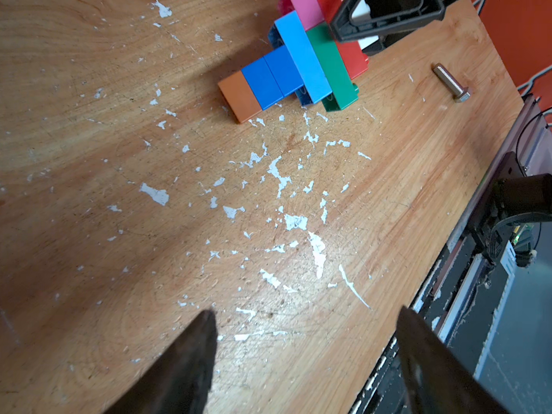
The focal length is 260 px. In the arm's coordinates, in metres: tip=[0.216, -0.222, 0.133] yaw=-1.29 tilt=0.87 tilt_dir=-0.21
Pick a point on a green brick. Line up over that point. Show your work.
Green brick: pixel (344, 96)
Going straight down, the gripper lands at: (227, 285)
Error right in the picture ≈ 0.082 m
Error up in the picture ≈ 0.147 m
Picture right, in the arm's axes = (cos(yaw), sin(yaw)) = (cos(-1.29), sin(-1.29)) = (0.277, -0.961)
Picture up, in the arm's axes = (-sin(yaw), cos(yaw)) = (0.961, 0.277)
Move = error right × picture right + error up × picture up = 0.082 × (0.277, -0.961) + 0.147 × (0.961, 0.277) = (0.164, -0.038) m
Goal = tip + move = (0.216, -0.222) + (0.164, -0.038) = (0.380, -0.260) m
Length of the move = √(0.164² + (-0.038)²) = 0.168 m
Lined up already (within 0.02 m)? 0.168 ≥ 0.02, so no
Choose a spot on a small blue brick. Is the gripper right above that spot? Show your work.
Small blue brick: pixel (259, 77)
Going straight down, the gripper lands at: (227, 285)
Error right in the picture ≈ 0.007 m
Error up in the picture ≈ 0.150 m
Picture right, in the arm's axes = (cos(yaw), sin(yaw)) = (cos(-1.29), sin(-1.29)) = (0.277, -0.961)
Picture up, in the arm's axes = (-sin(yaw), cos(yaw)) = (0.961, 0.277)
Move = error right × picture right + error up × picture up = 0.007 × (0.277, -0.961) + 0.150 × (0.961, 0.277) = (0.146, 0.035) m
Goal = tip + move = (0.216, -0.222) + (0.146, 0.035) = (0.362, -0.187) m
Length of the move = √(0.146² + 0.035²) = 0.150 m
Lined up (within 0.02 m)? 0.150 ≥ 0.02, so no
